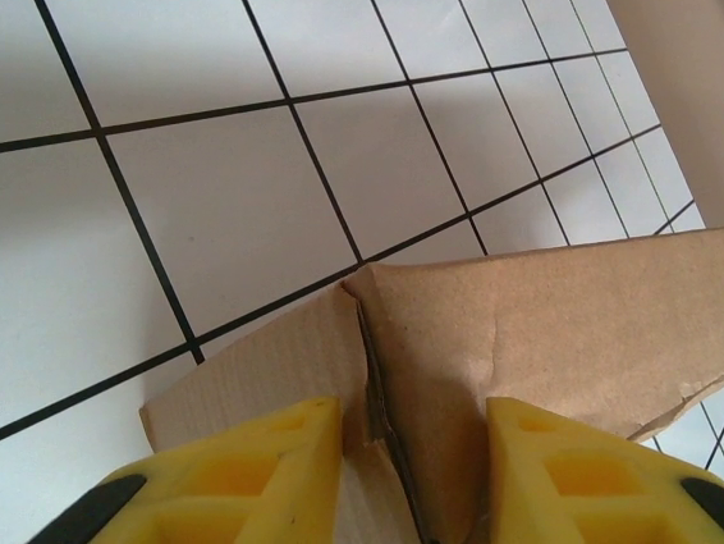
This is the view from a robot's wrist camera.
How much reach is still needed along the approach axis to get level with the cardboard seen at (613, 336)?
Roughly 1.3 in ahead of the tips.
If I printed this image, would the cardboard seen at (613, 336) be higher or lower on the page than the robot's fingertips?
In the image, the cardboard seen at (613, 336) appears higher than the robot's fingertips.
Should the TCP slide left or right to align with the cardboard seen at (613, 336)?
Going by the photo, right.
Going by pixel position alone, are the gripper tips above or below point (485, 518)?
In the picture, the gripper tips are above point (485, 518).
